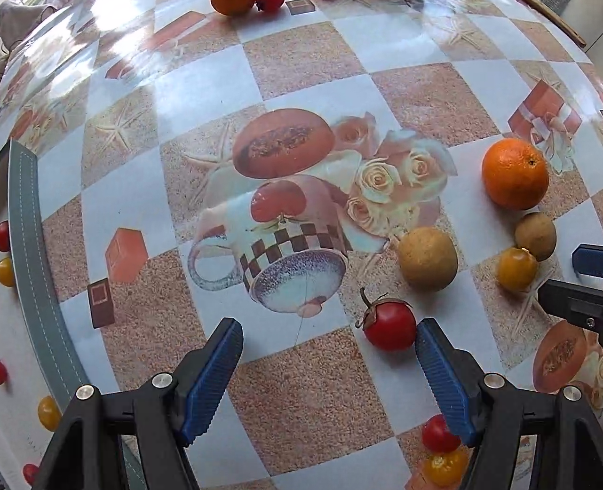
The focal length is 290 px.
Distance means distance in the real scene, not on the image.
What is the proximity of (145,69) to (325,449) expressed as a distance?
0.269 m

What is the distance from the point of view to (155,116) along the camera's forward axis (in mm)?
156

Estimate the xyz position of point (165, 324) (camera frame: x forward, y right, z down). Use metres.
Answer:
(0.131, -0.069, 0.039)

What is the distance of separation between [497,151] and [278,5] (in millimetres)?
185

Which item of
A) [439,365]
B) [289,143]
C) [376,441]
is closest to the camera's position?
[439,365]

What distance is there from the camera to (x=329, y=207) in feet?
0.449

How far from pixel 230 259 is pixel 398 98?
12.9cm

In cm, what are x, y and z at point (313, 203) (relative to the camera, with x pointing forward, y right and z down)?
(13.8, 0.6, -2.0)

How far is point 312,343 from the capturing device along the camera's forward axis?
12.5 centimetres

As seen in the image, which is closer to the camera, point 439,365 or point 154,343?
point 439,365

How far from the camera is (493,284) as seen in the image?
12.4cm

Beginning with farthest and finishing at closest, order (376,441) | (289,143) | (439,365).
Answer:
(289,143) > (376,441) > (439,365)

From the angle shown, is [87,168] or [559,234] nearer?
[559,234]

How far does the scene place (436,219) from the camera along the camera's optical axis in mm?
133

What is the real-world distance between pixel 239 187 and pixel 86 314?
0.120 meters

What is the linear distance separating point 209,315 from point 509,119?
215mm

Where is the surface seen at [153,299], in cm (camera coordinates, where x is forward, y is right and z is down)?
(13.3, -7.6, 2.8)

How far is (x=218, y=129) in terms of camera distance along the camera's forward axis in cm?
15.0

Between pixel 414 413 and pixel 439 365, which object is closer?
pixel 439 365

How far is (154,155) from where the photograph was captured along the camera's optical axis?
14.9 centimetres

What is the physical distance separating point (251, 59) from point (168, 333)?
0.557ft

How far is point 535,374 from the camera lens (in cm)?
11.1

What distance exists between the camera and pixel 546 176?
103mm
